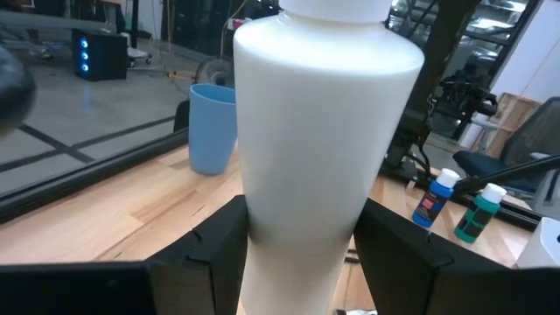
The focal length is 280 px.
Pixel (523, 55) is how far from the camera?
About 3.498 m
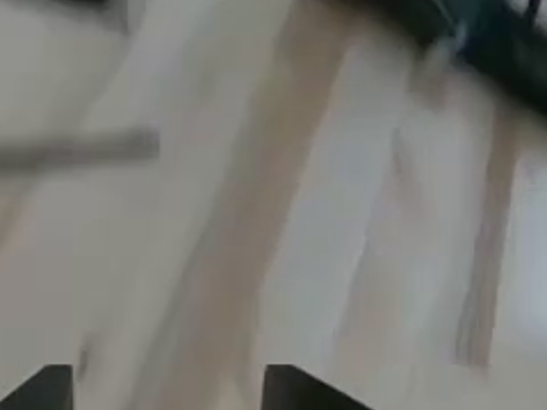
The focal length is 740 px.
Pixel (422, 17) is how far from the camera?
About 0.503 m
